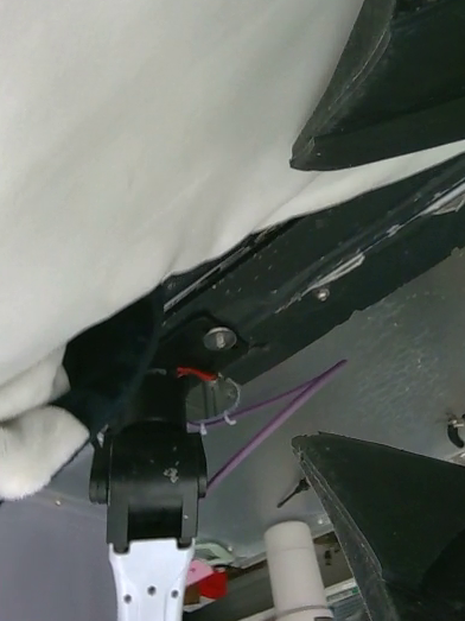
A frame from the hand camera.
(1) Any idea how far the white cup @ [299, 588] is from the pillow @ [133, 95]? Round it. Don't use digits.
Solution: Thirty-one inches
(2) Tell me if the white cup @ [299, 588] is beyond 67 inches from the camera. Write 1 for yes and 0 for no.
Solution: 0
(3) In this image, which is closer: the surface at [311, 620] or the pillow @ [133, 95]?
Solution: The pillow @ [133, 95]
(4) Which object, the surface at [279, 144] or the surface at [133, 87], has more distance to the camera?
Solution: The surface at [279, 144]
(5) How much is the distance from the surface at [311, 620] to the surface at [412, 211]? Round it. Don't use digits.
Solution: Twenty-five inches
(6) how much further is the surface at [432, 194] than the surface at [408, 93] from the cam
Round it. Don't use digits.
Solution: Ten inches
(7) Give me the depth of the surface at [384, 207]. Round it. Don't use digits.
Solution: Fourteen inches
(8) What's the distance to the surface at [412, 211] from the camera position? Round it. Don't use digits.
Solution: Fourteen inches
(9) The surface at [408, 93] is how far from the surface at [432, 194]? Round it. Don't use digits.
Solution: Eleven inches
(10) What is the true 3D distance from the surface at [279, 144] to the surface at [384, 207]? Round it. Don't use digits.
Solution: Nine inches
